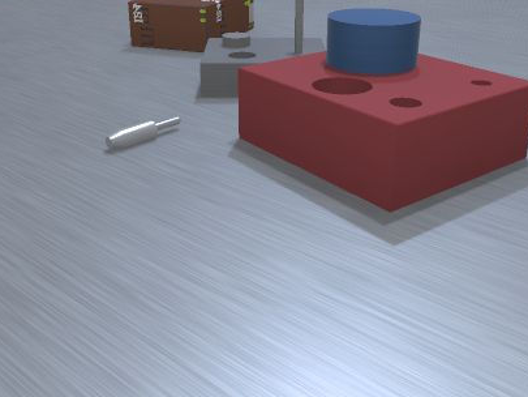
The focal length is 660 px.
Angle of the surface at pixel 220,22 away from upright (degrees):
0
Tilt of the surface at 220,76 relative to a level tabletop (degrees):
90
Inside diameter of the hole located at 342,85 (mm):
27
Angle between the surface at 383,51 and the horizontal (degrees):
90
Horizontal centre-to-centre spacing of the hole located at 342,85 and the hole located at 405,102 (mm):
34
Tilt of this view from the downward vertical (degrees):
64
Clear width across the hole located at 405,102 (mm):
13
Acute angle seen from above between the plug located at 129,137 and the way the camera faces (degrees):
42
